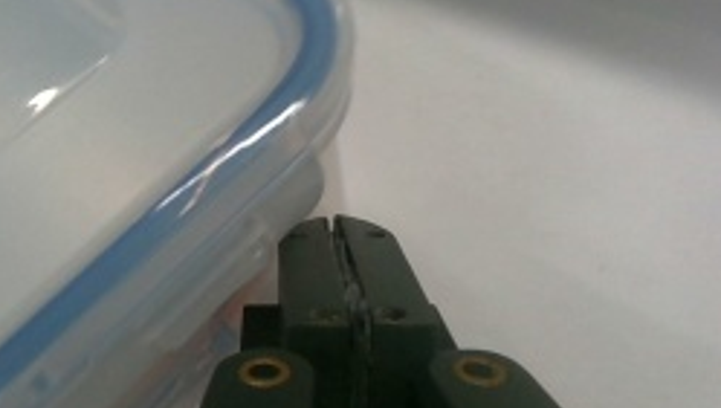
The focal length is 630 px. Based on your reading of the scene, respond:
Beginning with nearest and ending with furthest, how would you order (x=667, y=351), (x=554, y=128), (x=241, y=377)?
(x=241, y=377) → (x=667, y=351) → (x=554, y=128)

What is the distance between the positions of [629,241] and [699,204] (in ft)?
0.054

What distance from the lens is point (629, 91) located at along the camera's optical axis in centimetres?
15.3

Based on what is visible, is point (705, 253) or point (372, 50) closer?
point (705, 253)

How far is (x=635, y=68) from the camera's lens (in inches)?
6.11

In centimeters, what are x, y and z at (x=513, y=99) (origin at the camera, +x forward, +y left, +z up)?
(15.4, -3.5, 2.4)

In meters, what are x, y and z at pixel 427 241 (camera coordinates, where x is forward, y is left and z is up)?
(0.140, -0.014, -0.008)

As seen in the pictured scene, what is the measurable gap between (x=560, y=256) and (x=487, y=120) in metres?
0.036

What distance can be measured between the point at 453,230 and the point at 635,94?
5.3cm

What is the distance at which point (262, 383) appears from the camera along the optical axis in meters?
0.068

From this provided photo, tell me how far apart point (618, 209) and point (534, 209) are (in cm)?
1.7

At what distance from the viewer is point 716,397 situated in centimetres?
12.2

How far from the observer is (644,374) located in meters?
0.125

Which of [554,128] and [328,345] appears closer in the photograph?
[328,345]

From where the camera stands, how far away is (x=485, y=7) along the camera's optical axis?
16.8 cm

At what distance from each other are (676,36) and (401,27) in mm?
63

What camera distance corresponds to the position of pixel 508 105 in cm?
15.4

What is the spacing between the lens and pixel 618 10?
0.535 ft

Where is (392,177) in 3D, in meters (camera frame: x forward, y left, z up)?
(0.148, -0.007, 0.006)

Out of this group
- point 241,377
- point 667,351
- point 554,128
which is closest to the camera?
point 241,377

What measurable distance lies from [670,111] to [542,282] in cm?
5.0

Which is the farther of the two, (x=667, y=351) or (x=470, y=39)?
(x=470, y=39)

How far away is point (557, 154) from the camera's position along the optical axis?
0.147 metres
